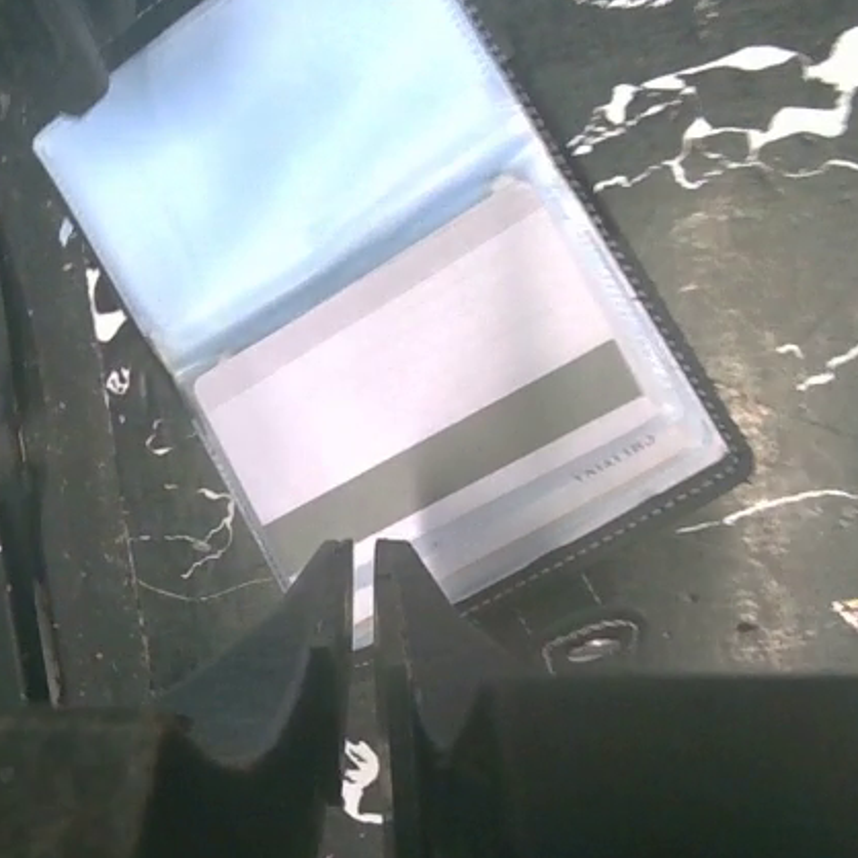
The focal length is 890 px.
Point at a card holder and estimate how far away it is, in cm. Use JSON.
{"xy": [393, 304], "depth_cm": 19.0}
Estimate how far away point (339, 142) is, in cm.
18.9
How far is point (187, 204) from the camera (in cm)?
19.8
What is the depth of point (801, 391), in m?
0.184
